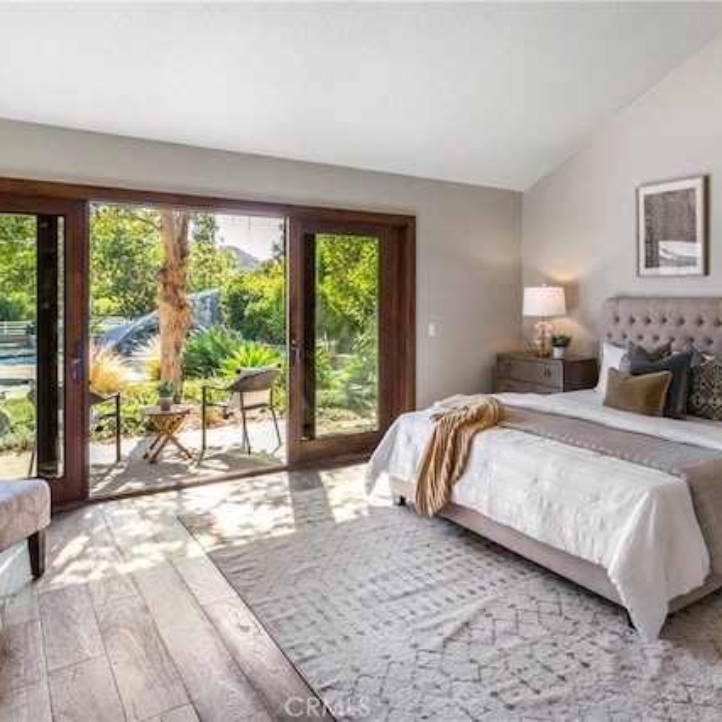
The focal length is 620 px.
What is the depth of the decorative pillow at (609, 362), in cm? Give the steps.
Opposite edges: (615, 345), (601, 394)
True span: about 38.0 cm
Apparent span = sqrt((615 - 601)^2 + (394 - 345)^2) = 51 px
Distance from the camera = focal length * true span / apparent span = 620 * 38.0 / 51 = 462.0 cm
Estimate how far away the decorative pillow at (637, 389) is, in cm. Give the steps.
Opposite edges: (604, 392), (668, 392)
True span: about 36.6 cm
Apparent span = 668 - 604 = 64 px
Distance from the camera = focal length * true span / apparent span = 620 * 36.6 / 64 = 354.6 cm
